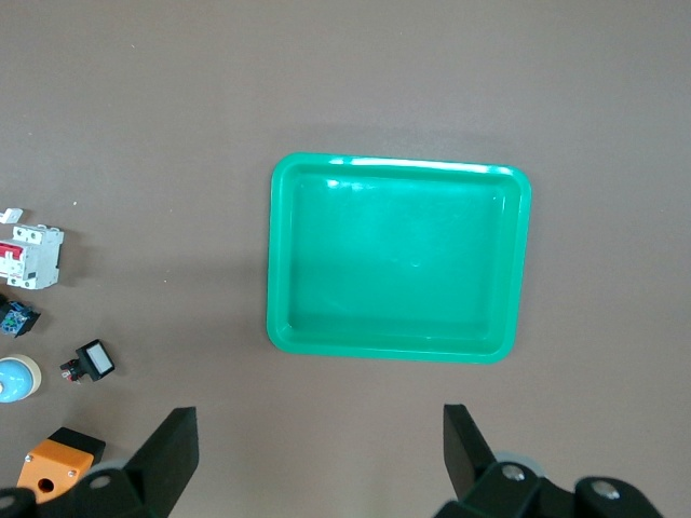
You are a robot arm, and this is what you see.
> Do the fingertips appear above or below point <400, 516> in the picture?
Above.
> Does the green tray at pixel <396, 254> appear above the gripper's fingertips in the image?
Yes.
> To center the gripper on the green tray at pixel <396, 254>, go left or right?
Right.
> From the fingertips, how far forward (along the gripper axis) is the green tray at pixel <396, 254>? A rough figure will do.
About 0.41 m.
